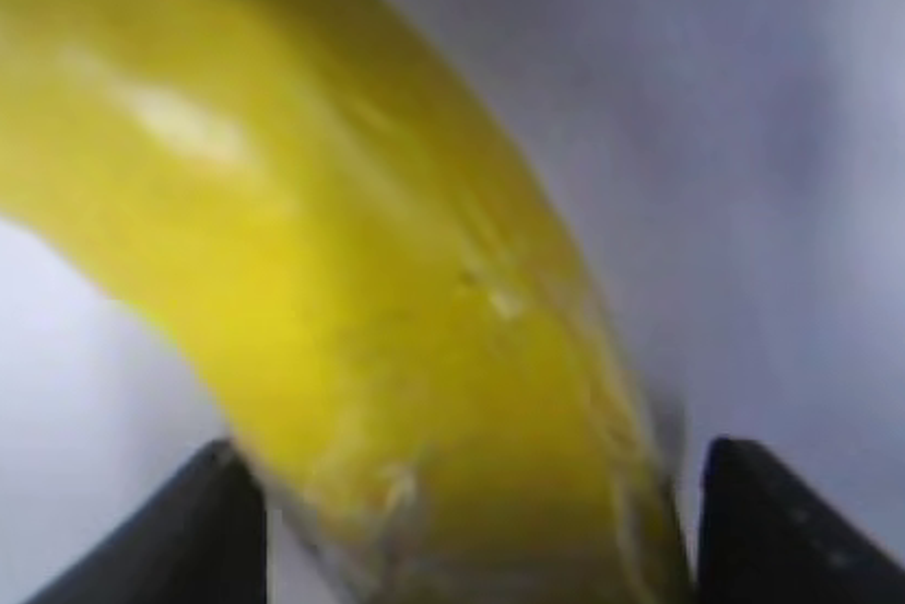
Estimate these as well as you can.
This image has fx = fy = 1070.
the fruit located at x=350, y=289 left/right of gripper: left
